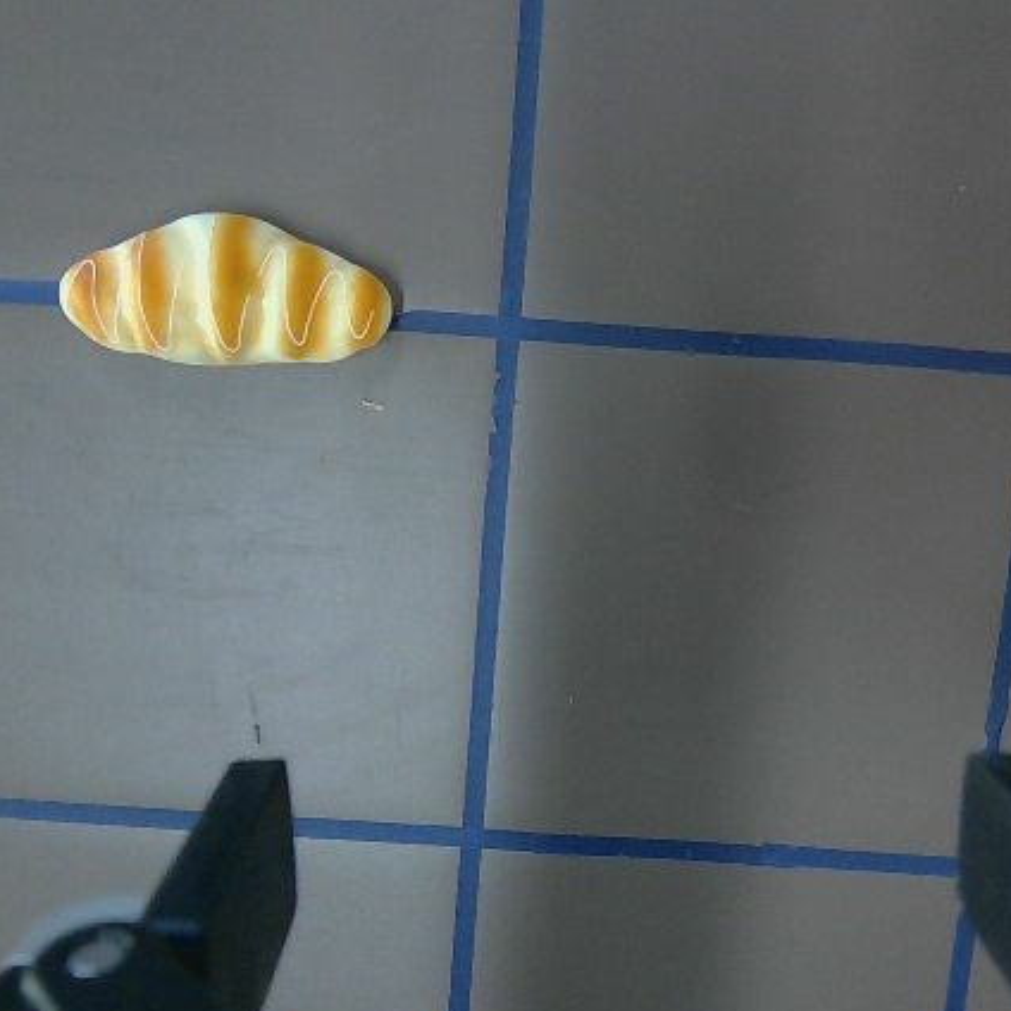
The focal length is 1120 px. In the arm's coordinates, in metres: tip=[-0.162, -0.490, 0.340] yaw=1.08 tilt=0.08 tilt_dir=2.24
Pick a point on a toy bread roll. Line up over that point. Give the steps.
Toy bread roll: at (227, 296)
Going straight down, the gripper lands at: (568, 510)
Error right in the picture: about -0.124 m
Error up in the picture: about 0.086 m
Picture right, in the arm's axes = (cos(yaw), sin(yaw)) = (cos(1.08), sin(1.08)) = (0.471, 0.882)
Picture up, in the arm's axes = (-sin(yaw), cos(yaw)) = (-0.882, 0.471)
Move = error right * picture right + error up * picture up = -0.124 * (0.471, 0.882) + 0.086 * (-0.882, 0.471) = (-0.134, -0.069) m
Goal = tip + move = (-0.162, -0.490) + (-0.134, -0.069) = (-0.296, -0.559) m
Distance to move = sqrt((-0.134)^2 + (-0.069)^2) = 0.151 m
Lined up already (within 0.02 m)? 0.151 >= 0.02, so no
